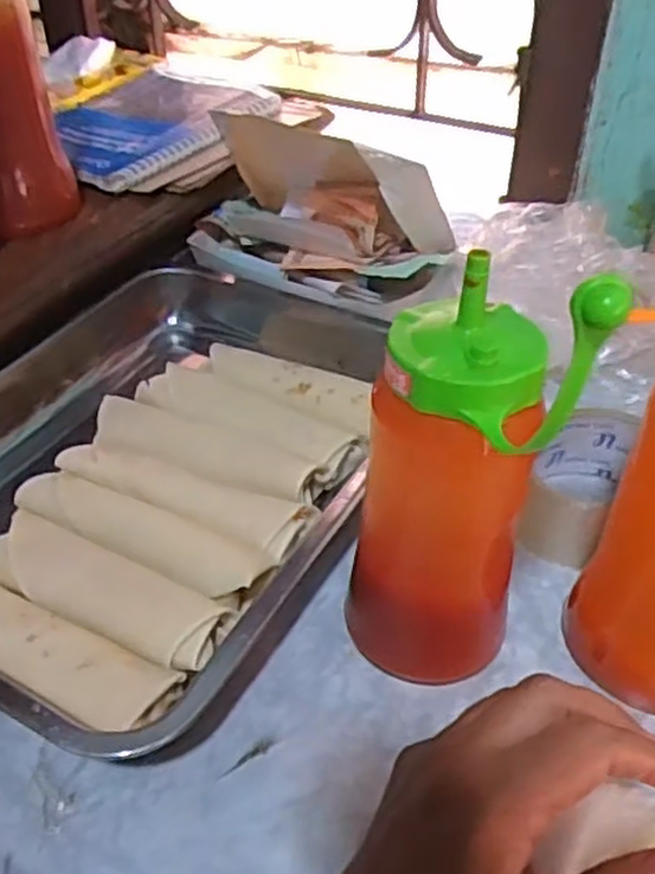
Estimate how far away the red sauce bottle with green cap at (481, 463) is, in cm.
35.5
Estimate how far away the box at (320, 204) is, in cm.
60.1
